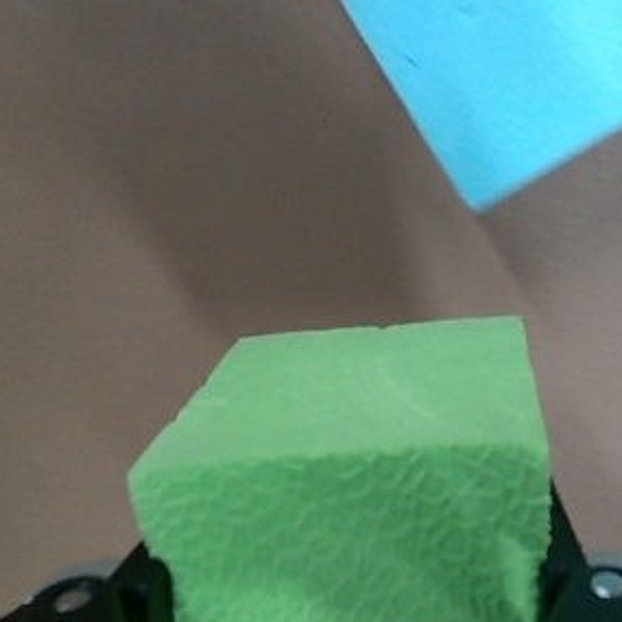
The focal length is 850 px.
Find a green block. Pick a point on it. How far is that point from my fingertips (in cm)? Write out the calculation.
Where the fingertips would meet: pixel (372, 503), depth ≈ 16.4 cm
Green block: pixel (343, 498), depth ≈ 11.4 cm
Forward = object depth - fingertip depth = 11.4 - 16.4 = -5.0 cm
Right of the fingertips ≈ -0.1 cm
Down from the fingertips ≈ -1.9 cm
Straight-line distance = √(forward² + right² + down²) = √((-5.0)² + (-0.1)² + (-1.9)²) = 5.3 cm
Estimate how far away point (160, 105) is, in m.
0.262
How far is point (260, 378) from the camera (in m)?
0.145
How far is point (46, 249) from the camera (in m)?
0.274
